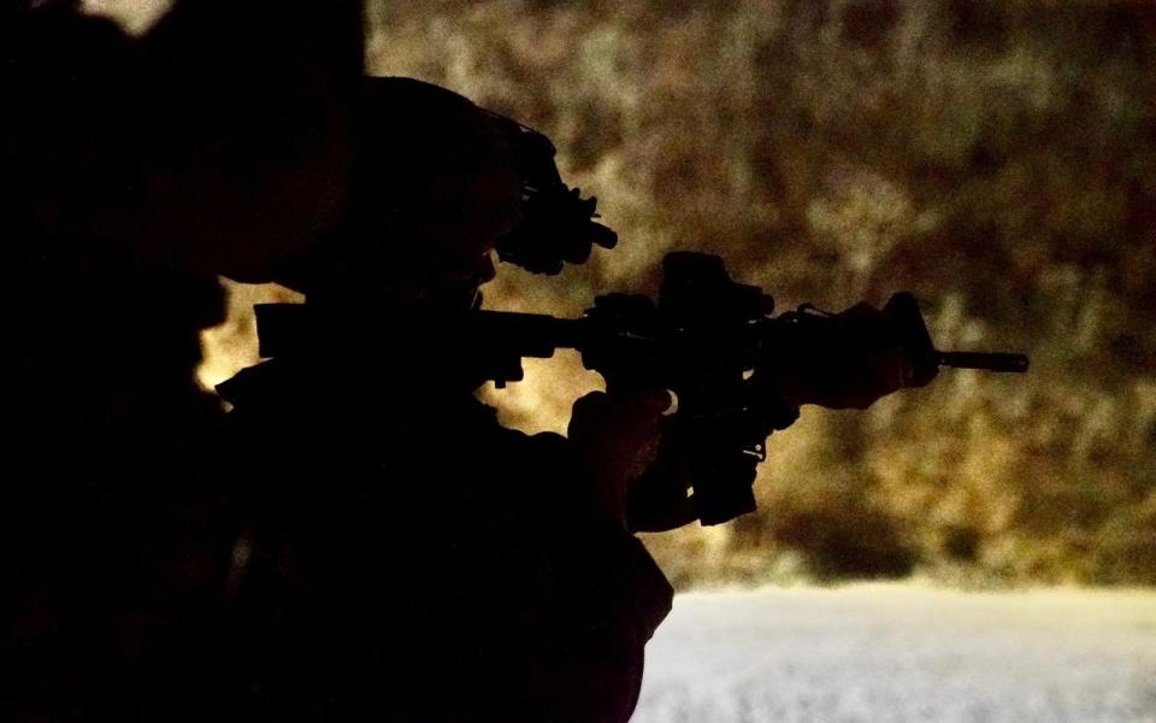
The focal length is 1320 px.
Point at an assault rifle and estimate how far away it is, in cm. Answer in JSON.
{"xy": [666, 354], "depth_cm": 140.3}
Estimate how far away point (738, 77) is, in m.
1.802
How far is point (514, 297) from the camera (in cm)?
194.3
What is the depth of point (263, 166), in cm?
94.4
